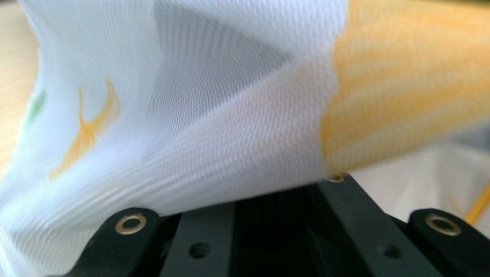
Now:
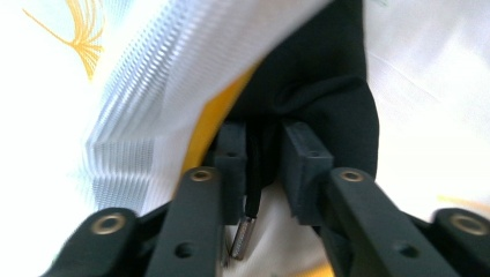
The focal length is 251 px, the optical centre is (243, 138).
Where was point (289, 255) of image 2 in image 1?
out of view
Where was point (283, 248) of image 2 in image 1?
out of view
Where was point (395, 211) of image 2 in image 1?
on the gripper
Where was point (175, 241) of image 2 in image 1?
on the gripper
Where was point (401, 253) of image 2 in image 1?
on the gripper
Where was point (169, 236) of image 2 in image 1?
on the gripper
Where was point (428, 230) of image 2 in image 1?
on the gripper
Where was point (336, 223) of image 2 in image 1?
on the gripper
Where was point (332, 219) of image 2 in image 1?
on the gripper
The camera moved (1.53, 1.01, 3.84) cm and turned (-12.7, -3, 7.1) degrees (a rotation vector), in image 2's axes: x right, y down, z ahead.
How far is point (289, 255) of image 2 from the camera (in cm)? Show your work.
Same point in image 1: out of view, so can't triangulate
Depth ≈ 10.6 cm
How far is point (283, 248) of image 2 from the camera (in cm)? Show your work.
Same point in image 1: out of view, so can't triangulate
Depth ≈ 10.5 cm
